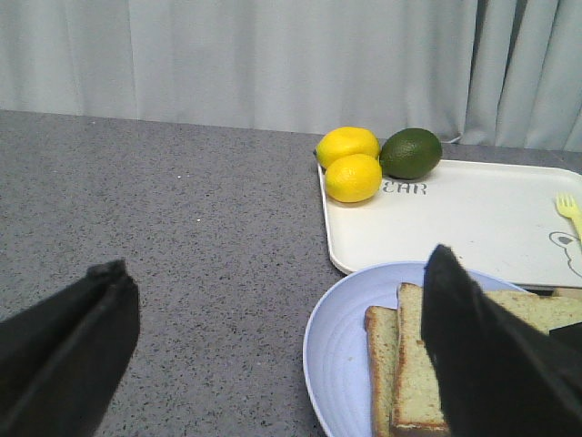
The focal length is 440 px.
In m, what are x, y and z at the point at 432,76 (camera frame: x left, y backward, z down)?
(-0.216, -0.690, -0.188)

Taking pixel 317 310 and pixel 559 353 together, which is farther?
pixel 317 310

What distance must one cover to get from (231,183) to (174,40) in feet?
0.815

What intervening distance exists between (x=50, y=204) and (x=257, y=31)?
36.9cm

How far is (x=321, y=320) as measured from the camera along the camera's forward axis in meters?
0.340

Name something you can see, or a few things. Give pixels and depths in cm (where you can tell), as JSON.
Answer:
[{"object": "dark green fruit", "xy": [411, 153], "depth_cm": 57.4}, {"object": "yellow fork", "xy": [572, 214]}, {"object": "white tray", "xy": [473, 219], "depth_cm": 53.9}, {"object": "plate", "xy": [346, 346], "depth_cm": 34.3}]

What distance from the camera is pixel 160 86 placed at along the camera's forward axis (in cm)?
68.9

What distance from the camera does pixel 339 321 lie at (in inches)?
14.00

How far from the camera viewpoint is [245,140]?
685 millimetres

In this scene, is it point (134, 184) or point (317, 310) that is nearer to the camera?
point (317, 310)

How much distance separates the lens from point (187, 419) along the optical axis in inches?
11.34

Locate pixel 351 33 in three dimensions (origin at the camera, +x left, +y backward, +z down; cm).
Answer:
(-8.7, -65.6, -24.2)

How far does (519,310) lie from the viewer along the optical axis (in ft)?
1.142

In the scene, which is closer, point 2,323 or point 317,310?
point 2,323

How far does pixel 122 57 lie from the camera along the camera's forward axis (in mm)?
666

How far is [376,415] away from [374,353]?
4.6 cm

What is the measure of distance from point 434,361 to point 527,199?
566mm

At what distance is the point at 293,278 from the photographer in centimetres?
41.6
